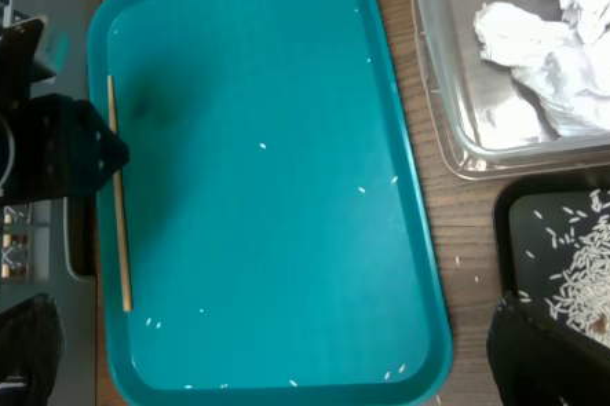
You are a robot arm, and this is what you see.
1. Where is the white napkin at [590, 61] left-right relative to the gripper fingers, and how far?
18.4 cm to the right
2. The teal tray at [287, 293] closer than 70 cm to the fingertips?
Yes
3. How far is the white napkin at [590, 61] beyond where the jaws currently end, along the gripper axis?
About 18.8 cm
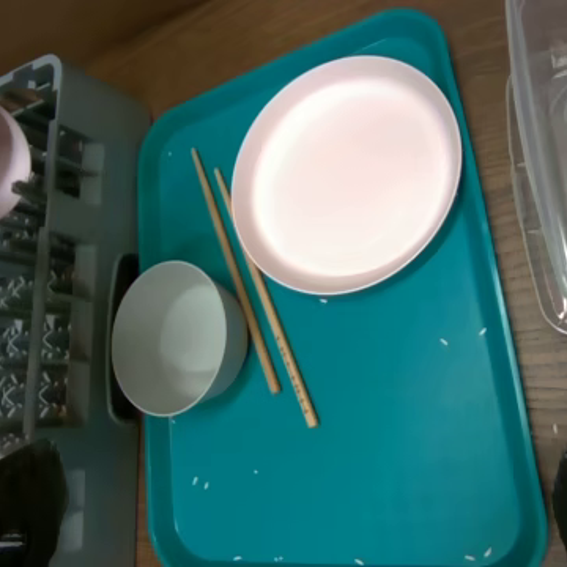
4. Where is the bowl at [180, 333] left-right relative to the gripper fingers, and how far?
11.4 cm to the left
5. The plate at [348, 166] closer than 51 cm to the fingertips?
Yes
6. How far is the bowl at [180, 333] beyond where the jaws currently end, along the gripper axis?
About 31.8 cm
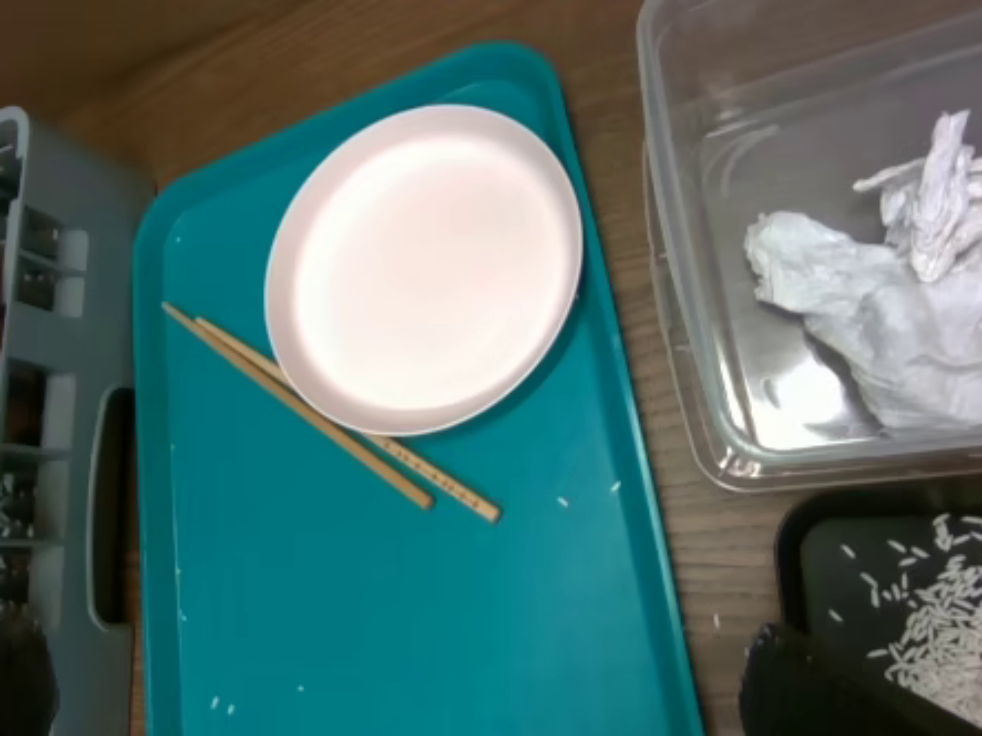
7. Where is the teal tray at [408, 652] left-right relative to the gripper fingers, and how far?
0.6 cm to the right
8. The plate at [428, 244] closer than 20 cm to the fingertips?
No
9. How far is the teal tray at [408, 652] beyond where the jaws currently end, along the gripper axis?
About 20.9 cm
